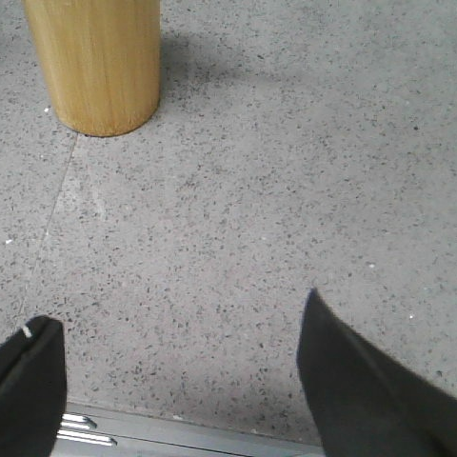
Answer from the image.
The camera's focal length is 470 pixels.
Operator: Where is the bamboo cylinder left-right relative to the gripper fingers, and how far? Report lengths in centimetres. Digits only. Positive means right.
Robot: -4.5
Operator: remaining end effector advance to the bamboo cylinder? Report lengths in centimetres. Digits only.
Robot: 18.6
